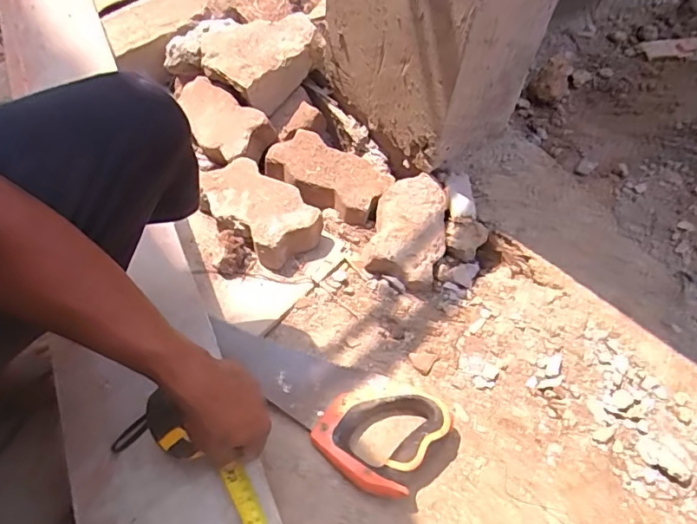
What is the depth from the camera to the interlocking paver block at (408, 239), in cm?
81.6
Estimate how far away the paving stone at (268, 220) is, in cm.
81.4
